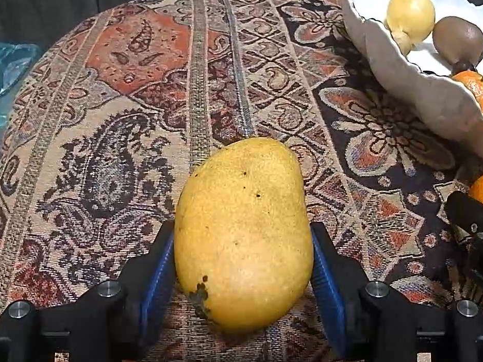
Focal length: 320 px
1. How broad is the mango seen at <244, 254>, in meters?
It measures about 0.044 meters.
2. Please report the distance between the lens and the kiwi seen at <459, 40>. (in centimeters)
It's 24.1 centimeters away.
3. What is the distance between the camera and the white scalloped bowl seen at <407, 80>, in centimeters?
Close to 17.4 centimeters.
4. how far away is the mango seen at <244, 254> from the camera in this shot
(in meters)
Somewhere near 0.088 meters.
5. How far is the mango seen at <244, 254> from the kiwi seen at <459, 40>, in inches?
About 11.5 inches, straight-line.
